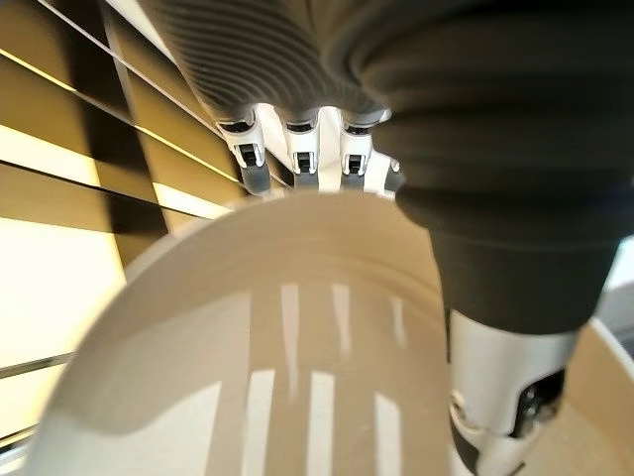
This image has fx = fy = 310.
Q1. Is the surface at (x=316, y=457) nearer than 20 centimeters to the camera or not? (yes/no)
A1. yes

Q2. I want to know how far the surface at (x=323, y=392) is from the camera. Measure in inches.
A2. roughly 5.7 inches

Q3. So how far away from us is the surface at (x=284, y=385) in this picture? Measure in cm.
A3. roughly 14.6 centimeters

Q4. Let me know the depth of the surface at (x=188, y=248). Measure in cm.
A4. roughly 14.1 centimeters

